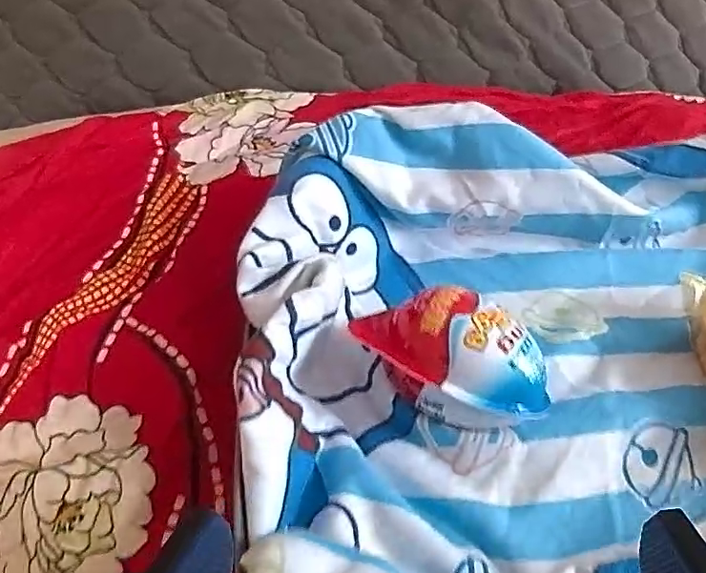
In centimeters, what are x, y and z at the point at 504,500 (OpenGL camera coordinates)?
(5.2, -7.5, -19.3)

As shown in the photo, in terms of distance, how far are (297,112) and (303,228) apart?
0.637 ft

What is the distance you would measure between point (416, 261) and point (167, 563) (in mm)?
218

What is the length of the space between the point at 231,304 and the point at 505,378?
0.129m

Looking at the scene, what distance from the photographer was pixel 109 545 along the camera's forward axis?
0.598 feet

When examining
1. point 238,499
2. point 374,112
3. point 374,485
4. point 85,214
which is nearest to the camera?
point 238,499

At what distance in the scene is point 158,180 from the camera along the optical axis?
340 mm

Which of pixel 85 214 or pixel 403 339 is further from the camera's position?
pixel 85 214

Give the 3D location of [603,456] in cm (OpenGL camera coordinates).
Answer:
(9.2, -6.2, -19.8)

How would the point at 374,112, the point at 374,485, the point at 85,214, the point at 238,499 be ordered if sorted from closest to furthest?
1. the point at 238,499
2. the point at 374,485
3. the point at 374,112
4. the point at 85,214

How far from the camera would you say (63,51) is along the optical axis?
442 mm

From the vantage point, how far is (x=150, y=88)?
0.475m

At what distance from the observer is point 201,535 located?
99 millimetres

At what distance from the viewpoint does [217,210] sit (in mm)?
318

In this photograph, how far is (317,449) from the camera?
20.5 centimetres

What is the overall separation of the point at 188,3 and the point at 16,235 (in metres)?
0.254

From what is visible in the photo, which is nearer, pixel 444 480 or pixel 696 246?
pixel 444 480

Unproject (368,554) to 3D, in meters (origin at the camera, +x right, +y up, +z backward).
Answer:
(0.003, -0.078, -0.160)

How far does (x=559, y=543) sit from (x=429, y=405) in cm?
6.8

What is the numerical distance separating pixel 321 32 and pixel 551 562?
0.440 metres

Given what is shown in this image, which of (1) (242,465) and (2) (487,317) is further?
(2) (487,317)

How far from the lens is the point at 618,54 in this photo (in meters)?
0.499

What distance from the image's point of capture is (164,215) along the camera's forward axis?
31.4cm
